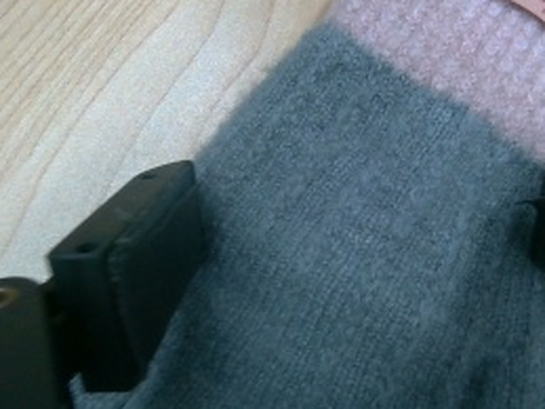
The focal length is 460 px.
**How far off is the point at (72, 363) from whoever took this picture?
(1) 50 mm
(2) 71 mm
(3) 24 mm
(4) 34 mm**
2

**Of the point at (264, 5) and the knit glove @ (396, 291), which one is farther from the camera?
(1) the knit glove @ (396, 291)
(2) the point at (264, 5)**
2

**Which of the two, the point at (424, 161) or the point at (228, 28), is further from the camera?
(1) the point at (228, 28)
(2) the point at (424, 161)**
1

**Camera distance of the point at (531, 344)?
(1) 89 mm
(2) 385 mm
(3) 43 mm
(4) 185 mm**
1

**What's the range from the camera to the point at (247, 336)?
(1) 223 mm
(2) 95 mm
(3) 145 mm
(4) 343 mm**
2

